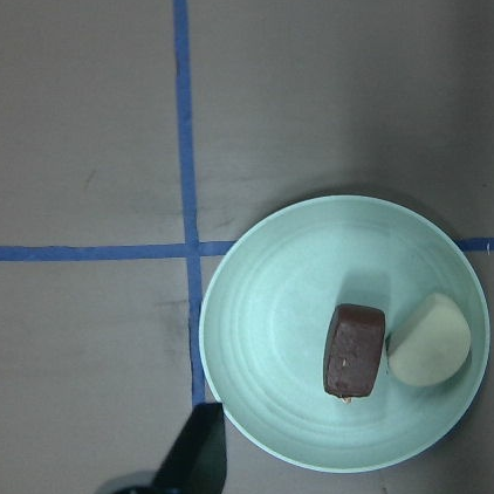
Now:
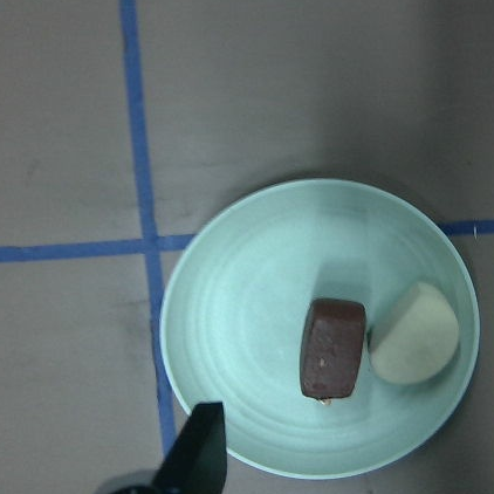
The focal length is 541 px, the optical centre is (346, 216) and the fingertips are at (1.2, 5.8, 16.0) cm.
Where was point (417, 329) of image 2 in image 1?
[432, 336]
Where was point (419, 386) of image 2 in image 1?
[433, 390]
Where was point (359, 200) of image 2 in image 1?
[382, 216]
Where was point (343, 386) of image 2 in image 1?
[363, 386]
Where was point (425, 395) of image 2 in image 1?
[438, 398]
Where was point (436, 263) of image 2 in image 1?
[451, 276]
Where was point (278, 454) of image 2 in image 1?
[299, 448]
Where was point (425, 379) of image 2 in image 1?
[438, 383]
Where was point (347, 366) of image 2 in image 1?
[367, 368]
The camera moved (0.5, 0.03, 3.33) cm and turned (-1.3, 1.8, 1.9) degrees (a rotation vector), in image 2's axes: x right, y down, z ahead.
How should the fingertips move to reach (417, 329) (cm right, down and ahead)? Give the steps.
Match in image 1: (432, 336)
Lens distortion: small
With the camera's turn undone = (432, 336) rotated by (1.3, -1.8, -1.9) degrees = (418, 320)
Parallax in y = 320 - 329 = -9 px, too small to triangulate
Depth by eye: about 32.7 cm
Right of the camera = (x - centre x) * depth / focal length = (417 - 346) * 32.7 / 541 = 4.3 cm
Down from the camera = (y - centre y) * depth / focal length = (329 - 216) * 32.7 / 541 = 6.8 cm
From the fingertips = (right, down, depth) - fingertips = (4.3, 6.8, 32.7) - (1.2, 5.8, 16.0) = (3.1, 1.0, 16.7) cm
Would the fingertips close on that exact spot? no
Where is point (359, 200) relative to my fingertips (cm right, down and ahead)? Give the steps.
Match in image 1: (382, 216)
Lens distortion: small
With the camera's turn undone = (382, 216) rotated by (1.3, -1.8, -1.9) degrees = (365, 203)
Parallax in x = 365 - 359 = 6 px, too small to triangulate
Depth by eye: about 33.9 cm
Right of the camera = (x - centre x) * depth / focal length = (359 - 346) * 33.9 / 541 = 0.8 cm
Down from the camera = (y - centre y) * depth / focal length = (200 - 216) * 33.9 / 541 = -1.0 cm
From the fingertips = (right, down, depth) - fingertips = (0.8, -1.0, 33.9) - (1.2, 5.8, 16.0) = (-0.4, -6.8, 17.9) cm
Would the fingertips close on that exact spot? no
